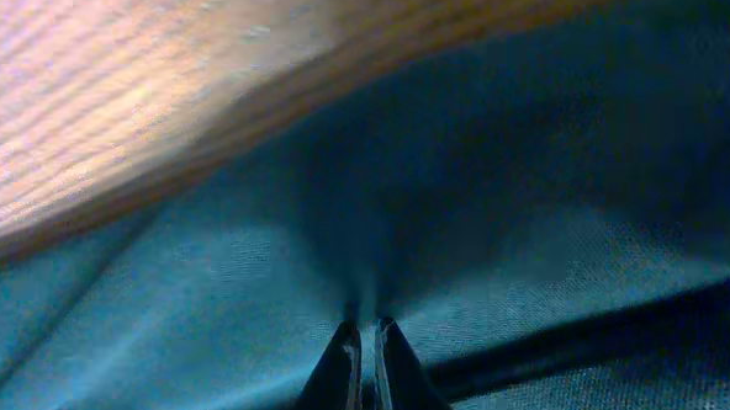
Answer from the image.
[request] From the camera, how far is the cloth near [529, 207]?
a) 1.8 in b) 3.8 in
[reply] b
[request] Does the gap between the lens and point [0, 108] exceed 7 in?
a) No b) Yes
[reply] a
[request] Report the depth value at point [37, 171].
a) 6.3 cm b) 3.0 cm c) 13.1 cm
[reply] c
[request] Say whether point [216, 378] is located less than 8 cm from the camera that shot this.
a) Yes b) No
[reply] b
